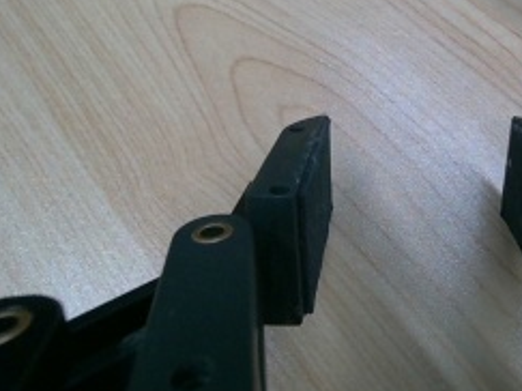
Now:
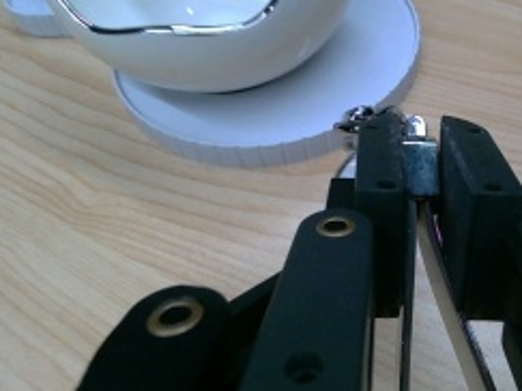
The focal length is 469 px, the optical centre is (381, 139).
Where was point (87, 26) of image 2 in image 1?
out of view
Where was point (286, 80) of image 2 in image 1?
out of view
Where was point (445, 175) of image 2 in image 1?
on the gripper
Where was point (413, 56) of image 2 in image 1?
out of view
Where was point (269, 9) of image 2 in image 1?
out of view
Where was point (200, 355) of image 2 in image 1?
on the gripper
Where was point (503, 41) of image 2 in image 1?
out of view
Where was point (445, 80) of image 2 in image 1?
out of view
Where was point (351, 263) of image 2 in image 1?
on the gripper
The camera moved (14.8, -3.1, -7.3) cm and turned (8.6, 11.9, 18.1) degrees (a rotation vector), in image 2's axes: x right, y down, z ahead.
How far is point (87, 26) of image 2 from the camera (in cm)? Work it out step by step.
Same point in image 1: out of view, so can't triangulate
Estimated depth ≈ 17.3 cm
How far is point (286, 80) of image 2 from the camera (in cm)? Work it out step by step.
Same point in image 1: out of view, so can't triangulate
Estimated depth ≈ 23.5 cm
